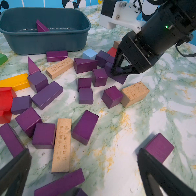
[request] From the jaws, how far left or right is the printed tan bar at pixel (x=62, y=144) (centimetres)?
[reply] 3.1 cm to the left
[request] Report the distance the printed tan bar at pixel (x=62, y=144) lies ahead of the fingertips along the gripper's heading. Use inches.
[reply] around 2.3 in
